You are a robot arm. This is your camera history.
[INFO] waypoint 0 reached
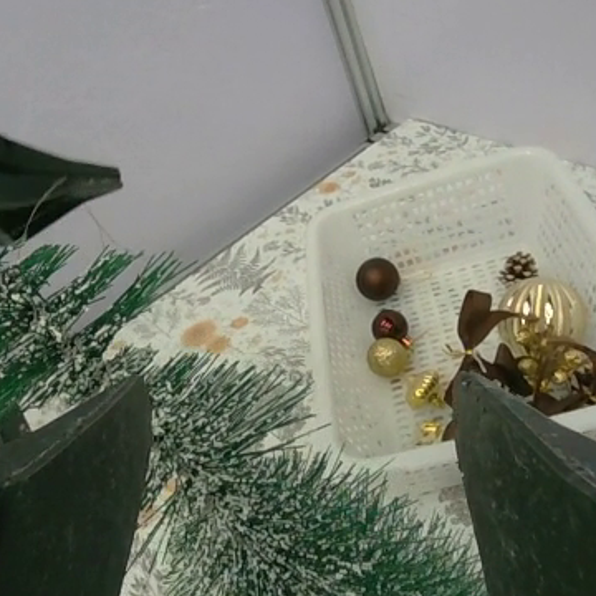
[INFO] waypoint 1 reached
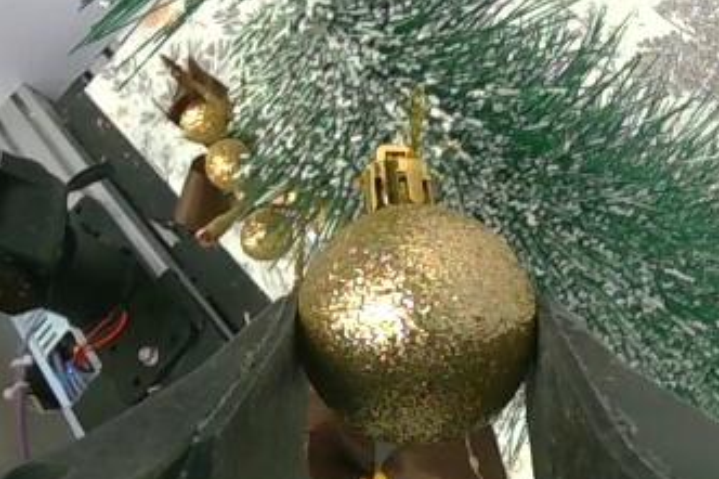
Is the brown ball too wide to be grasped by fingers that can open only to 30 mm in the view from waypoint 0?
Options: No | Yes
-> Yes
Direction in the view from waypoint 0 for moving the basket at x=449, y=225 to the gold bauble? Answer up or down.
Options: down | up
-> down
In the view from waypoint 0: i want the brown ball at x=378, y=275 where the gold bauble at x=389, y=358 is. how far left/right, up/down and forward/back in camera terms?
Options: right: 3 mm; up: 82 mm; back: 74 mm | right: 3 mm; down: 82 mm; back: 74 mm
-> right: 3 mm; down: 82 mm; back: 74 mm
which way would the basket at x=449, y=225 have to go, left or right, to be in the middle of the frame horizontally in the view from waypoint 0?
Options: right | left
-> left
